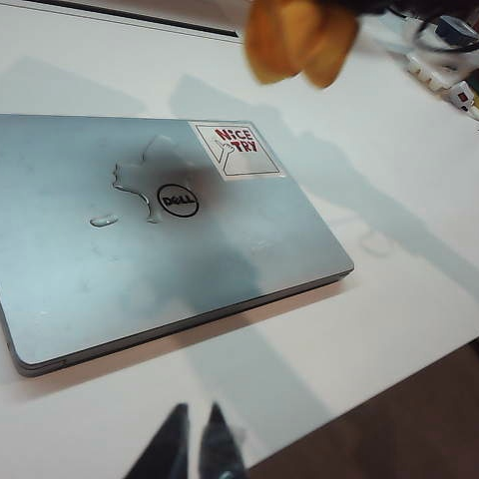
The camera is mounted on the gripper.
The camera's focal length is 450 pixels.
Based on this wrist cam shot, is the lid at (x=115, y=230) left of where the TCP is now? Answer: Yes
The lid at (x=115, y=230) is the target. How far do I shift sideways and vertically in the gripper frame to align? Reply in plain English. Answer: You'd move 9.6 cm left and 8.9 cm down.
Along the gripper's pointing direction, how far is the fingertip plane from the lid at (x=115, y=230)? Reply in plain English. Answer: 25.6 cm forward.
